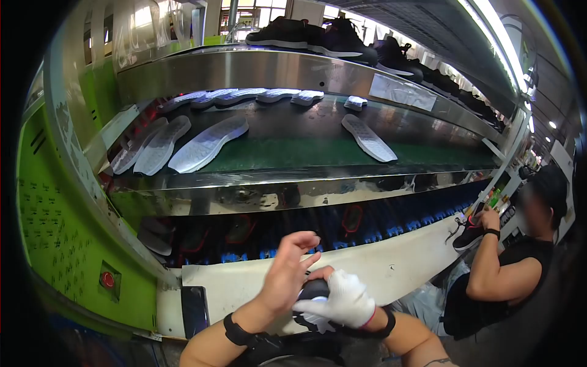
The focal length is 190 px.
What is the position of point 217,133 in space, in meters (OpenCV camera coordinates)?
(-0.236, -0.130, 0.470)

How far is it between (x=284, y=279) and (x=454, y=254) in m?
0.937

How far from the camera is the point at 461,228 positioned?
656mm

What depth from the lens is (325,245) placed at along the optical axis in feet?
2.281

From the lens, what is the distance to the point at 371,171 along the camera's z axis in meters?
0.446

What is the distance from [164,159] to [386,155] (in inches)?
23.77

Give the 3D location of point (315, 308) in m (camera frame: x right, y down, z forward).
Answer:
(0.019, 0.204, 0.251)

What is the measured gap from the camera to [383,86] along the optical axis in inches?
15.15

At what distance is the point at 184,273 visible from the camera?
449 millimetres

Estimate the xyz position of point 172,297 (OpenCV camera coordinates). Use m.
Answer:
(-0.392, 0.349, 0.377)

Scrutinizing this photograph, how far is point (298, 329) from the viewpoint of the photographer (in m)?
0.393

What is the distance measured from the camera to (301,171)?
0.398 m

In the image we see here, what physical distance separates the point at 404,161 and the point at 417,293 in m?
0.635

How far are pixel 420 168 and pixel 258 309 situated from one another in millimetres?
576

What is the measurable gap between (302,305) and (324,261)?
347mm

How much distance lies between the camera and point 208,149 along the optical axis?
42.2cm

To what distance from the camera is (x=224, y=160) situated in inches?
15.86
